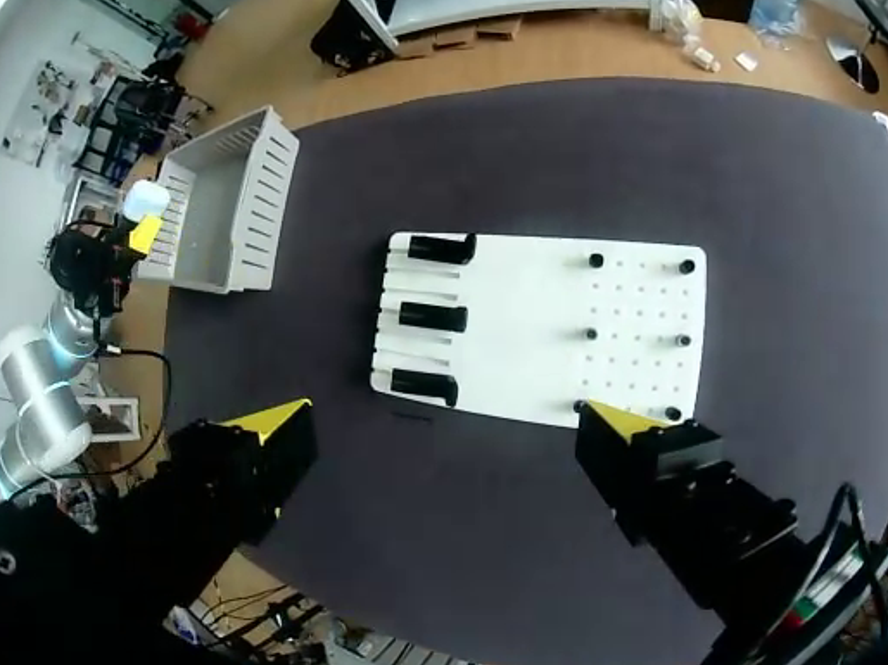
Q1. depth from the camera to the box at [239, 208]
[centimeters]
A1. 35.9 cm.

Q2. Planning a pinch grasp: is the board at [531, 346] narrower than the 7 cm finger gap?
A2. No.

